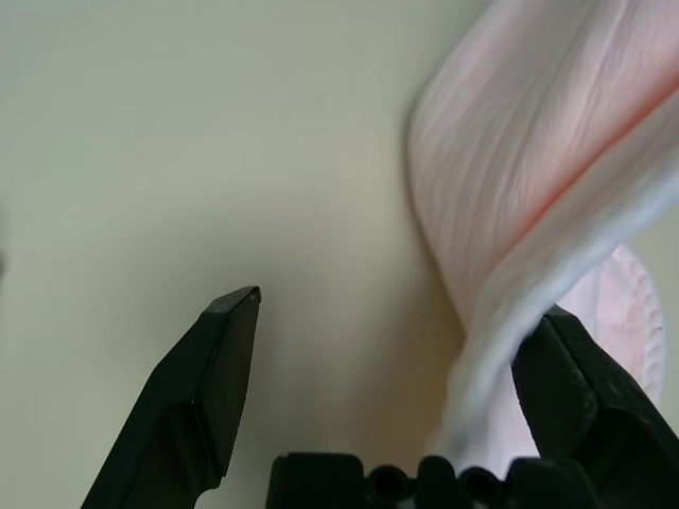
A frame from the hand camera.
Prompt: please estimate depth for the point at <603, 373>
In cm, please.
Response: 7.9 cm.

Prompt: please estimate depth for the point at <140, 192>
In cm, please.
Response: 20.7 cm.

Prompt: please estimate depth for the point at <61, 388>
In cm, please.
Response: 16.9 cm.

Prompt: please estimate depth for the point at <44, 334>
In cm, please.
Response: 17.6 cm.

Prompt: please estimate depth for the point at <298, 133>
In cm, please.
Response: 23.4 cm.

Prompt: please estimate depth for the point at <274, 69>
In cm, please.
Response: 25.0 cm.

